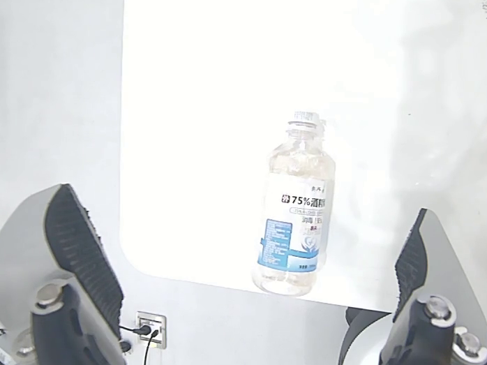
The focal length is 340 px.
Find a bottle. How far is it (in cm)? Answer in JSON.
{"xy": [294, 222], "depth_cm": 31.3}
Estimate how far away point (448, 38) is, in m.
0.319
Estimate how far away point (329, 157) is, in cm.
34.7
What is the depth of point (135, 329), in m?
1.127
